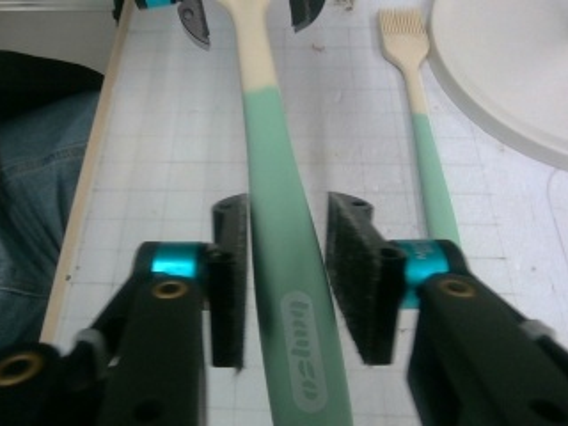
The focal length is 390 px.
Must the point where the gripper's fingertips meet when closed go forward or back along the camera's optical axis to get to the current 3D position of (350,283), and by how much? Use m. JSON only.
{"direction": "back", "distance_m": 0.029}

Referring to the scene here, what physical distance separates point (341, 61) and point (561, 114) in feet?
0.453

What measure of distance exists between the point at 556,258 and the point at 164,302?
22.9cm

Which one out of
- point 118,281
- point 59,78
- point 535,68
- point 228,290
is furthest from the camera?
point 59,78

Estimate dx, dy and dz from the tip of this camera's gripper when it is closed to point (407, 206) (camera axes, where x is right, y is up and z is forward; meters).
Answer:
(0.072, 0.012, 0.117)

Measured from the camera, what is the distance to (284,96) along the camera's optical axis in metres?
0.262

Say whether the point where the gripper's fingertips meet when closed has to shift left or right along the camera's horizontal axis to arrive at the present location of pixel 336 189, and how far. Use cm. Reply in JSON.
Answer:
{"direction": "right", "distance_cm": 3.2}

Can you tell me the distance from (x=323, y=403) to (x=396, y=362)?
13.1cm

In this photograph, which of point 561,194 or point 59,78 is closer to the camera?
point 561,194

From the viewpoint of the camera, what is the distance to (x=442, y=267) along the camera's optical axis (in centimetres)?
7.5

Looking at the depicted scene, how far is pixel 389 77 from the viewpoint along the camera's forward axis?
270 mm

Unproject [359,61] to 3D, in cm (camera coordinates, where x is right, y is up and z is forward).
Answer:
(5.2, 10.7, 27.6)

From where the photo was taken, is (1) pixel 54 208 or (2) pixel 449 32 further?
(1) pixel 54 208

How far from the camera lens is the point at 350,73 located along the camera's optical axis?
0.271m

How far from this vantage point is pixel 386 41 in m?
0.278

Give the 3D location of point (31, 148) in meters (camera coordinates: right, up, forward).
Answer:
(-0.221, 0.057, 0.316)

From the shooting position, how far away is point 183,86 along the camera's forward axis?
264mm

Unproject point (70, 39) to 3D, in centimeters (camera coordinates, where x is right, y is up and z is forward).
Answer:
(-67.0, 54.4, 114.3)

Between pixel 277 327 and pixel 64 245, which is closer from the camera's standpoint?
pixel 277 327

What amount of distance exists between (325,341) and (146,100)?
230 millimetres

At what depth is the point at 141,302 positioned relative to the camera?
60 mm

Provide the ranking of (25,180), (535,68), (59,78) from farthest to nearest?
(59,78)
(25,180)
(535,68)

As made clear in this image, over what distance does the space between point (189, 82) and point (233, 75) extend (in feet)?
0.104

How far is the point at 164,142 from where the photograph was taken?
24.4cm

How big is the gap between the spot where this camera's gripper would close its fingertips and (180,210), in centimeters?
12.8

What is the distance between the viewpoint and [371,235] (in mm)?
80

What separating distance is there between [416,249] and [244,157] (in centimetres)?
17.6
